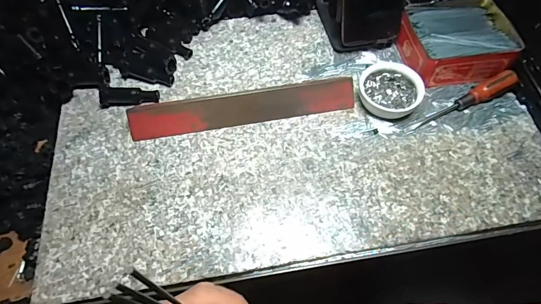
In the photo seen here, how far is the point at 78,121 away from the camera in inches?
16.62

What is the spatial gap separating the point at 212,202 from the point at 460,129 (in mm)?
296

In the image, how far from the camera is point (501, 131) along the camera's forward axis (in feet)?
1.360

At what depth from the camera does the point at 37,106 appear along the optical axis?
0.444 m

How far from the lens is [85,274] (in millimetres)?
331

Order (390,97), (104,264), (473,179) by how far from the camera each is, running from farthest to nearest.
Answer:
(390,97) > (473,179) > (104,264)

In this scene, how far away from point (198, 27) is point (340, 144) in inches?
10.17

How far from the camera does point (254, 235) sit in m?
0.350

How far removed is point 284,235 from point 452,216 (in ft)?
0.561

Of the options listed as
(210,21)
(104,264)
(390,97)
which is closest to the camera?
(104,264)

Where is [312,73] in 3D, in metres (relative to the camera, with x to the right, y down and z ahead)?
(0.055, -0.102, 0.462)

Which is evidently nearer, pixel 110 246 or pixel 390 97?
pixel 110 246

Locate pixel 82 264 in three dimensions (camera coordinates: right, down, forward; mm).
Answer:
(-176, 106, 335)

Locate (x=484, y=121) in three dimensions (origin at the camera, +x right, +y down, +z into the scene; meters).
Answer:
(0.253, -0.037, 0.423)

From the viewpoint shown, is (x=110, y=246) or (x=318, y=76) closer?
(x=110, y=246)

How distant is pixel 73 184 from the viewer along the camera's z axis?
379mm

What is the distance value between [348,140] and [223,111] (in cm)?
14.7

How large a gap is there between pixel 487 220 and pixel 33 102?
534mm

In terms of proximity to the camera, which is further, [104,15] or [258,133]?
[104,15]

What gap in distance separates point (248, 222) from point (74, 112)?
0.254m

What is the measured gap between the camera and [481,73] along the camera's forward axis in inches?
17.41

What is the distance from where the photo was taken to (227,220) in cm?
35.8

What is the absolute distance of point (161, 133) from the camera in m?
0.409
